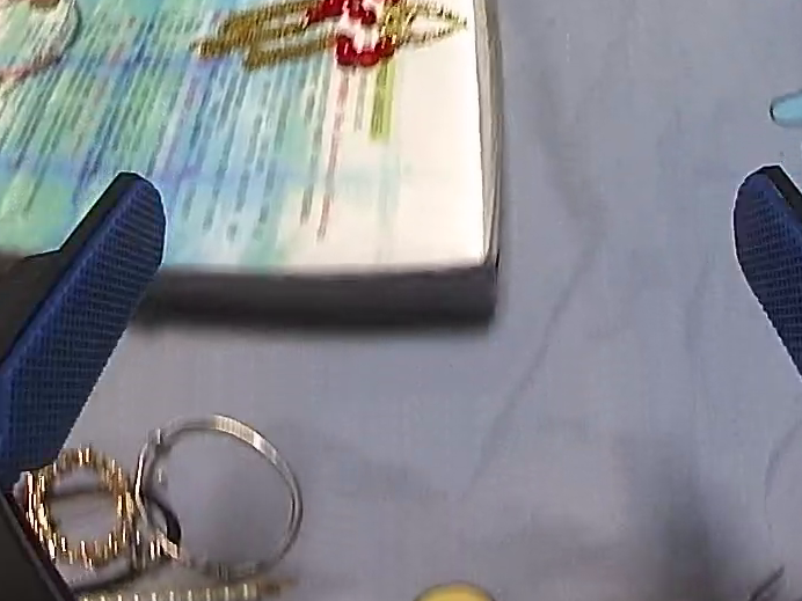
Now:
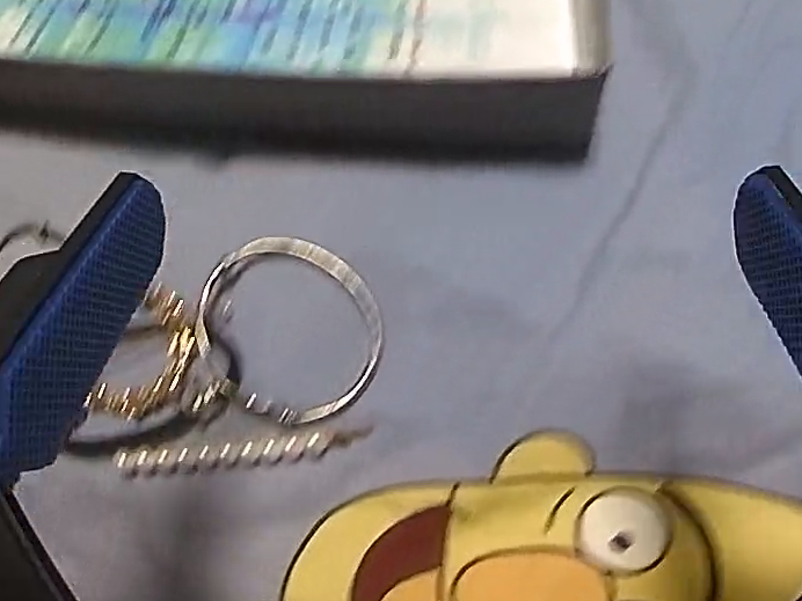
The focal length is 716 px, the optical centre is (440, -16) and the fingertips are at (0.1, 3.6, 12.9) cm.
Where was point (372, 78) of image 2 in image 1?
[284, 248]
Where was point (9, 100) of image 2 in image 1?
out of view
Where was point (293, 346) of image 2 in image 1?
[223, 510]
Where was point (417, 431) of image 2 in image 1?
[338, 583]
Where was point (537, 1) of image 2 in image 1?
[444, 153]
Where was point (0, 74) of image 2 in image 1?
out of view
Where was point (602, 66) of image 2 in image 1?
[500, 234]
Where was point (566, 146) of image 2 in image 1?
[472, 310]
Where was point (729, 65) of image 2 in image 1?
[645, 204]
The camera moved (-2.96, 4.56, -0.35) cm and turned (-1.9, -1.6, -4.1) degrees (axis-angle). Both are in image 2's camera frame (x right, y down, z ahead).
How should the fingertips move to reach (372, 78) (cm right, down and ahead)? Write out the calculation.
Same point in image 1: (284, 248)
Lens distortion: too large to triangulate
Depth by eye: about 19.0 cm
Right of the camera = (x - centre x) * depth / focal length = (372 - 440) * 19.0 / 716 = -1.8 cm
Down from the camera = (y - centre y) * depth / focal length = (78 - (-16)) * 19.0 / 716 = 2.5 cm
From the fingertips = (right, down, depth) - fingertips = (-1.8, 2.5, 19.0) - (0.1, 3.6, 12.9) = (-1.9, -1.1, 6.1) cm
Is that point where the fingertips would close? no
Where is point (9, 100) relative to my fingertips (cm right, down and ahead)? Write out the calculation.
Same point in image 1: out of view, so can't triangulate
Depth by eye: about 21.6 cm
Right of the camera: about -15.1 cm
Down from the camera: about 4.1 cm
From the fingertips = (right, down, depth) - fingertips = (-15.1, 4.1, 21.6) - (0.1, 3.6, 12.9) = (-15.2, 0.5, 8.7) cm
Is that point where the fingertips would close? no
